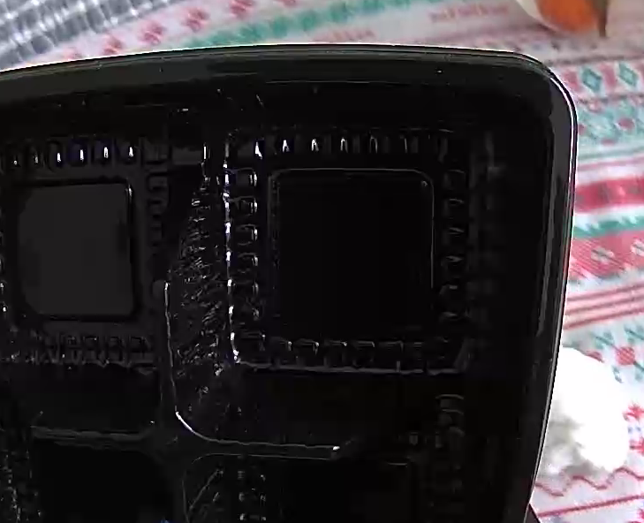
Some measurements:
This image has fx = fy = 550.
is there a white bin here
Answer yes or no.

no

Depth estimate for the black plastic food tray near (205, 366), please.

3.9 in

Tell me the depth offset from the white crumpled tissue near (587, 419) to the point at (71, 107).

-3.2 in

